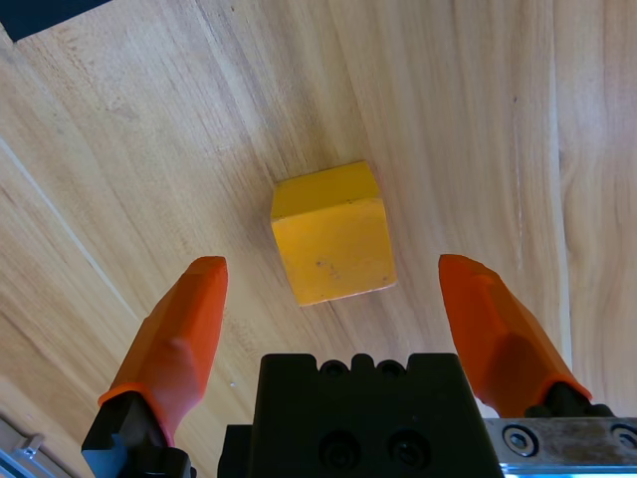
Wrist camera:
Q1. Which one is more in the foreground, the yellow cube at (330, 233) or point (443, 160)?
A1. the yellow cube at (330, 233)

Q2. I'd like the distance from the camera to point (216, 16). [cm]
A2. around 13.9 centimeters

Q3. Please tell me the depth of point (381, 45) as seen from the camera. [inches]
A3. around 5.8 inches

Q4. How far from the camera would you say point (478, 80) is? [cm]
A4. around 15.4 centimeters

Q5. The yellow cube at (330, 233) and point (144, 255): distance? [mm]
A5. around 98 millimeters

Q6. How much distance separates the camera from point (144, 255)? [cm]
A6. around 18.5 centimeters

